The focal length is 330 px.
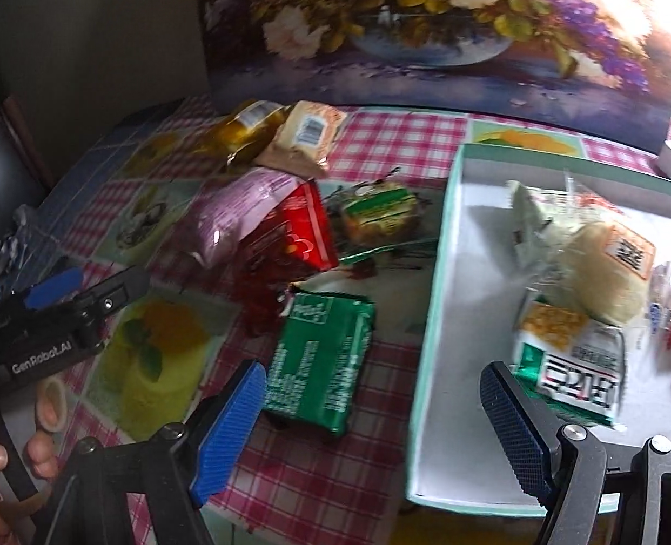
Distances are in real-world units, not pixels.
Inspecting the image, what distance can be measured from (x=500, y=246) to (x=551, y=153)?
3.58 inches

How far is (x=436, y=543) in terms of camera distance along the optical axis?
112 millimetres

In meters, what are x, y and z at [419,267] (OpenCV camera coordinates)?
(0.053, -0.003, 0.206)

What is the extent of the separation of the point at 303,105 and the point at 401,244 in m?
0.174

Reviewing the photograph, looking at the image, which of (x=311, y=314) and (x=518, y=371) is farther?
(x=311, y=314)

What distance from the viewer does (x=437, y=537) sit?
114mm

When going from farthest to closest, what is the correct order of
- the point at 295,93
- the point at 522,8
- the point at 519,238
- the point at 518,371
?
the point at 295,93
the point at 522,8
the point at 519,238
the point at 518,371

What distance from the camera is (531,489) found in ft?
0.193

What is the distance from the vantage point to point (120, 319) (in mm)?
241

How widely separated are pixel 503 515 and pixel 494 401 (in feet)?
0.177

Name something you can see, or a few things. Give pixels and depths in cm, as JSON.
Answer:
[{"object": "teal box", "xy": [437, 305], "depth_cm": 15.9}]

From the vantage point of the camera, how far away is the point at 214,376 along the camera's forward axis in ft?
0.631

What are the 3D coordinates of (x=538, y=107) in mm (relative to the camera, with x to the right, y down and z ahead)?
(206, -173, 265)

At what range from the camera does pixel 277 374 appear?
0.156 meters

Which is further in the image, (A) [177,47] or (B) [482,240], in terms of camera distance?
(A) [177,47]

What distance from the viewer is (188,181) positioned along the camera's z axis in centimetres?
33.8

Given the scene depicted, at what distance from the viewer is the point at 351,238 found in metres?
0.216
